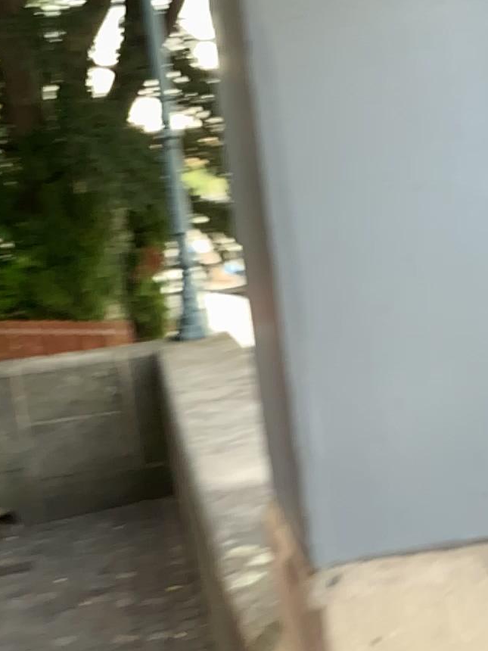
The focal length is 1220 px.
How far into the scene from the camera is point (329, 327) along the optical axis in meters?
1.45

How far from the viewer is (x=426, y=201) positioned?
1.45m

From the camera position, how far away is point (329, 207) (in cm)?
144

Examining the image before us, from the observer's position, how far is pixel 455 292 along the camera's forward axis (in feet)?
4.80

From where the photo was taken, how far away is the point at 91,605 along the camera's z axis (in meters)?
4.45

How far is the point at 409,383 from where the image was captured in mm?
1469

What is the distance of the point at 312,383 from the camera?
1450mm

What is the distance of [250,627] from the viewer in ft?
6.66
